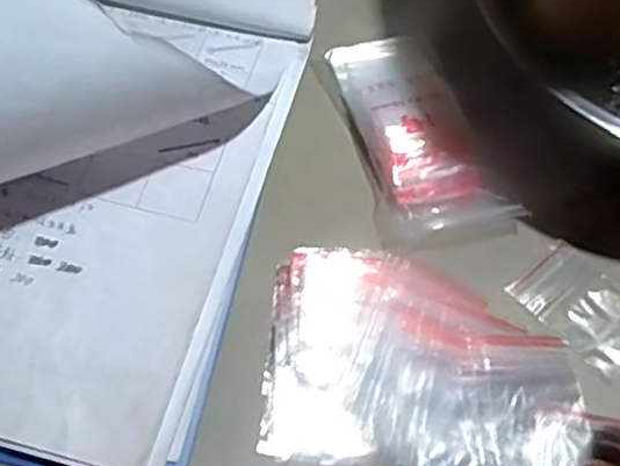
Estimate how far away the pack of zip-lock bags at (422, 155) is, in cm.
42.5
